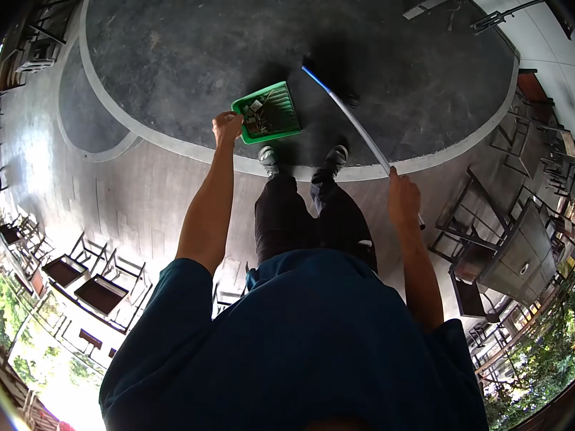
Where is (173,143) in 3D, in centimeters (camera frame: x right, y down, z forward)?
(-70.2, -44.3, 118.1)

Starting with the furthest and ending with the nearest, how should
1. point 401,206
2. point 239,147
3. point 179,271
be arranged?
point 239,147 → point 401,206 → point 179,271

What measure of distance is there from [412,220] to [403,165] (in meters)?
1.006

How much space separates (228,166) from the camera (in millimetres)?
409

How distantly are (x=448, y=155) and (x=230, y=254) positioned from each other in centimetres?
195.0

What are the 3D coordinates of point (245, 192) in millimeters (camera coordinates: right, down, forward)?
(-315, -174, 1662)

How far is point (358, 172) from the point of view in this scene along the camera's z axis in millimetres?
1253

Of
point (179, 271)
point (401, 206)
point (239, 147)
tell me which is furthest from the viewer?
point (239, 147)

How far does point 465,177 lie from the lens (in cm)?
146.8

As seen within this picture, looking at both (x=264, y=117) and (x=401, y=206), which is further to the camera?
(x=264, y=117)

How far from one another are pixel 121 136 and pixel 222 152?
5.058 ft

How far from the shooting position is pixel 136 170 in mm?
1613

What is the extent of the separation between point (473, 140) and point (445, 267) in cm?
168.3

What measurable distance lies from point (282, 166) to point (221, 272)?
1.335 metres

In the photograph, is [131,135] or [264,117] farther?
[131,135]

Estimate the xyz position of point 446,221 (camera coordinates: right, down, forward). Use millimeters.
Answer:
(1467, 56, 1661)

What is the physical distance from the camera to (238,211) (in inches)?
69.52

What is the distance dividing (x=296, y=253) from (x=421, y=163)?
1196 millimetres

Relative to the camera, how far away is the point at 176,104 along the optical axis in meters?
1.081

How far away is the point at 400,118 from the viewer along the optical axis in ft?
3.557

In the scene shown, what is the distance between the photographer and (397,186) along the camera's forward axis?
419mm

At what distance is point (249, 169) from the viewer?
1240 millimetres
